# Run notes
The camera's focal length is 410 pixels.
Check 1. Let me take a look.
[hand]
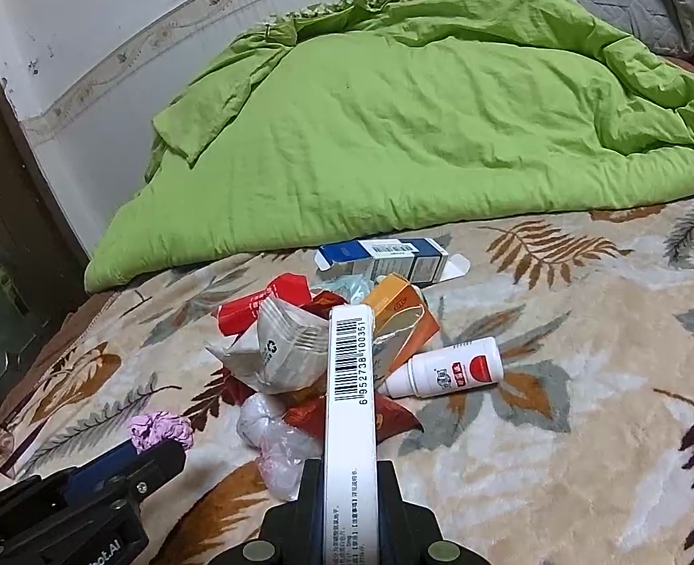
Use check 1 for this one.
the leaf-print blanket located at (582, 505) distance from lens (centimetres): 15.2
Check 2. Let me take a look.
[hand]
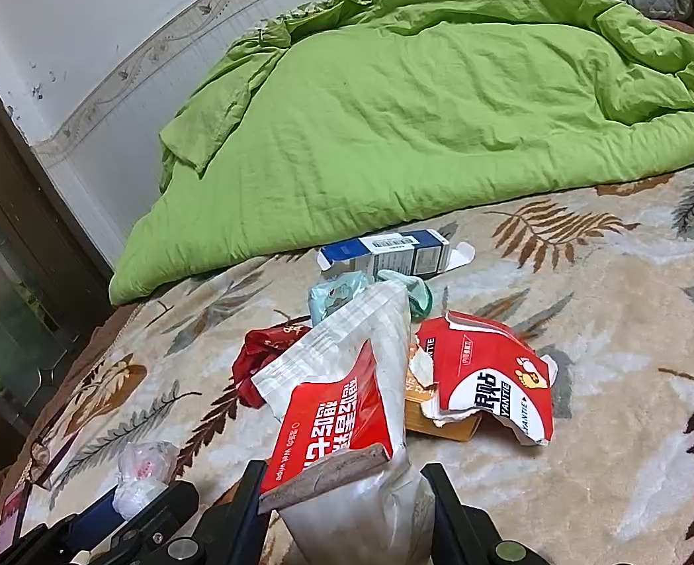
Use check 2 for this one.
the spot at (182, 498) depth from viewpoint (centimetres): 15.9
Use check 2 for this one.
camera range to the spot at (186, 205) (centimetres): 65.4
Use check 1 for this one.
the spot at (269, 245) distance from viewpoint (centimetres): 56.8
